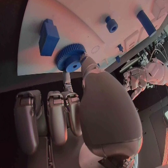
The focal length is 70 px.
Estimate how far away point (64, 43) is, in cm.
9.5
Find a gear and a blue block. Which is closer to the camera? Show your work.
Gear: pixel (70, 56), depth ≈ 11.3 cm
Blue block: pixel (48, 36), depth ≈ 4.7 cm
Compare the depths: 4.7 < 11.3
Closer to the camera: blue block
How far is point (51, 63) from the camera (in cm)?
11.9
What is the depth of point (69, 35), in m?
0.088
